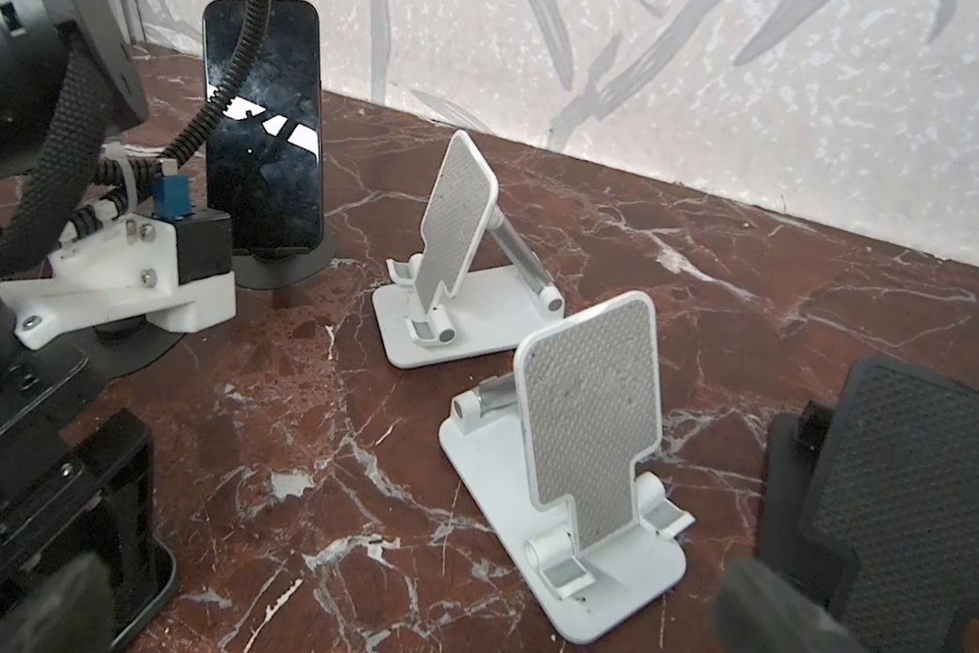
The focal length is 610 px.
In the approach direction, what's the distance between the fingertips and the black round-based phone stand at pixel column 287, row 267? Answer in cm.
30.5 cm.
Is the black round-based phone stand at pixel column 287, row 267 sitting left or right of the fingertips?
Left.
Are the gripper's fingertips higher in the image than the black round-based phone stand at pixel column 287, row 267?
No.
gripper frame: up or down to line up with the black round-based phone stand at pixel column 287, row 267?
Down.
